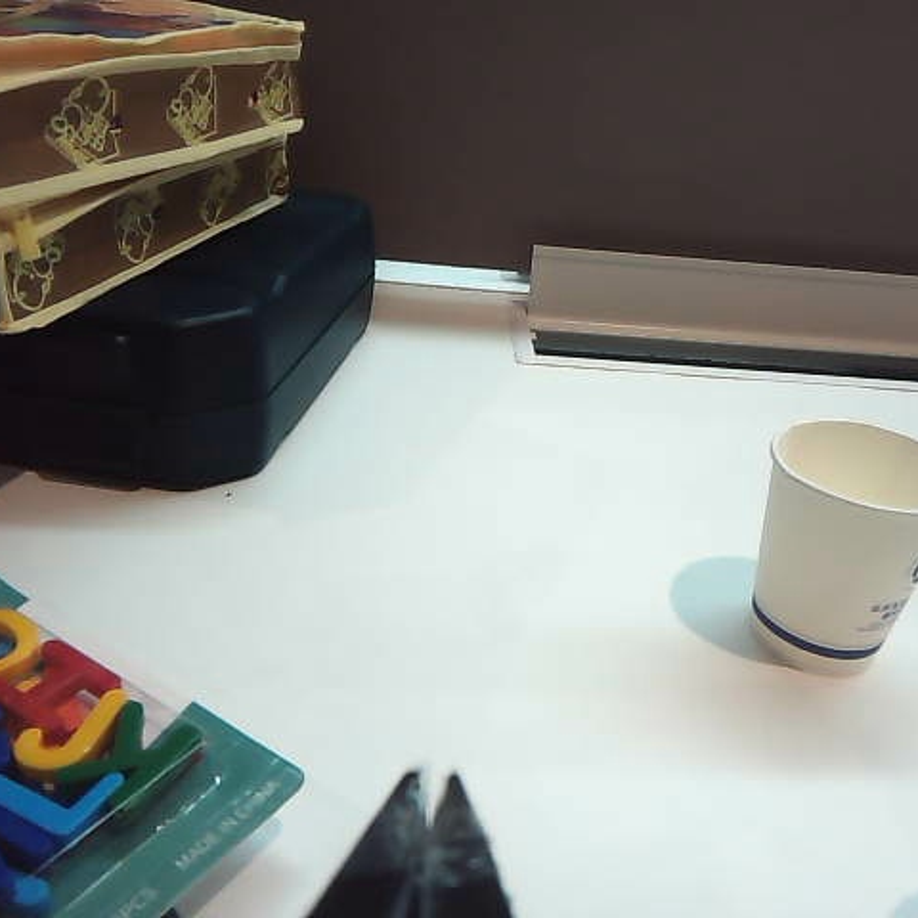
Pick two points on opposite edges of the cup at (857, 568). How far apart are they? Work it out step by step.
Real size ≈ 10.1 cm
Opposite edges: (845, 674), (875, 427)
Apparent size = √((875 − 845)² + (674 − 427)²) = 249 px
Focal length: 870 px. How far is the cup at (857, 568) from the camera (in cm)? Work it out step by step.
Depth = focal length × real size ÷ apparent size = 870 × 10.1 ÷ 249 = 35.3 cm
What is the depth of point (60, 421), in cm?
40.4
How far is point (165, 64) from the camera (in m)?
0.386
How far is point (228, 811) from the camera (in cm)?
23.7
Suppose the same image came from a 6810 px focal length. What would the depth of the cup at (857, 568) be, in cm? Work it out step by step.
Depth = focal length × real size ÷ apparent size = 6810 × 10.1 ÷ 249 = 276.2 cm
